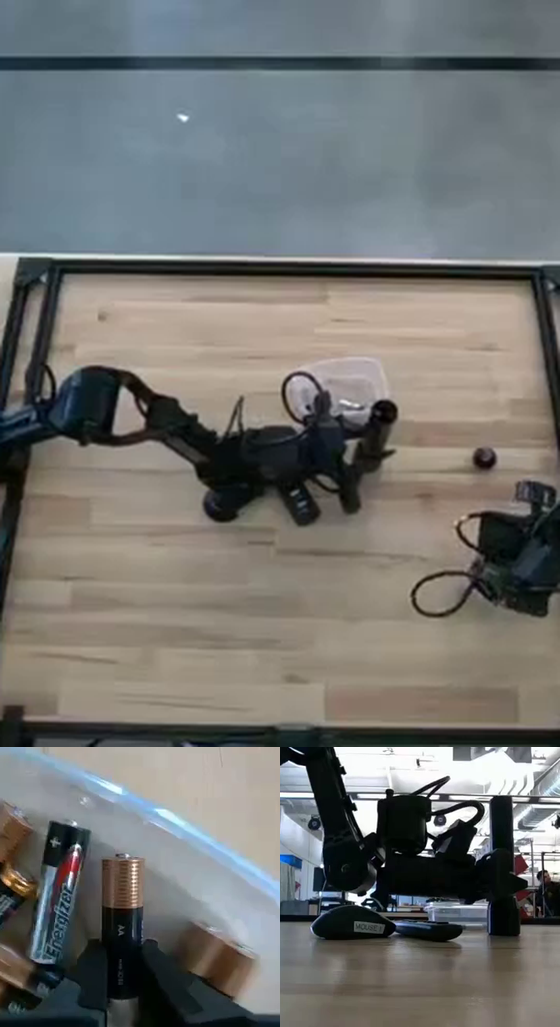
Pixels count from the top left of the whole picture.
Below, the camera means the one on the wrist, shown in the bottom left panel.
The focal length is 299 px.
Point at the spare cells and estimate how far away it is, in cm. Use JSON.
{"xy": [3, 912], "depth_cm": 10.5}
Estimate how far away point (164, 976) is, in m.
0.08
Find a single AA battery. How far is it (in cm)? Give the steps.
Position in the image: (122, 927)
Endpoints: (101, 926), (143, 926)
Size in the image = 143 - 101 = 42 px
Real size ≈ 1.3 cm
Distance from the camera = focal length · real size / size in the image = 299 · 1.3 / 42 = 9.3 cm
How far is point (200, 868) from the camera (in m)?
0.11
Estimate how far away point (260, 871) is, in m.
0.11
